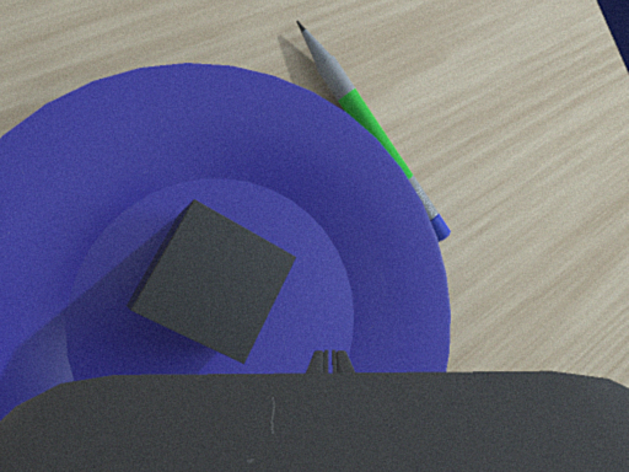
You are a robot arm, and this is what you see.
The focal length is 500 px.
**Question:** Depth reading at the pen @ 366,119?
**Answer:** 24.5 cm.

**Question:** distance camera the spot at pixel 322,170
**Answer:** 23.3 cm.

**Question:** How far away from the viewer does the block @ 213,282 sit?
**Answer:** 17.3 cm.

